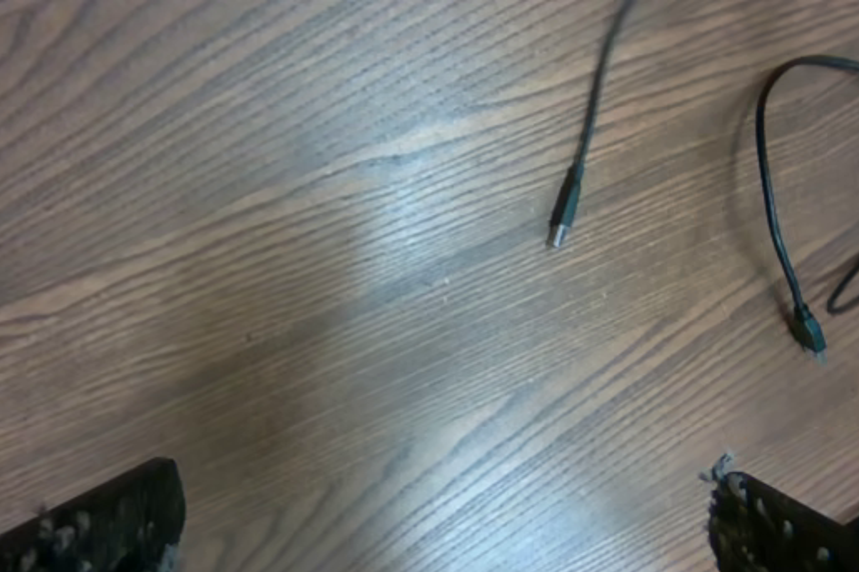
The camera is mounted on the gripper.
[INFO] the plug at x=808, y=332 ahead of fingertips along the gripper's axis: 9 in.
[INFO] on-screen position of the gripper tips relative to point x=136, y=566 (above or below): Above.
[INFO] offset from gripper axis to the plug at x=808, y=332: Right by 9 in, then down by 4 in.
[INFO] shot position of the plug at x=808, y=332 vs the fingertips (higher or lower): Higher.
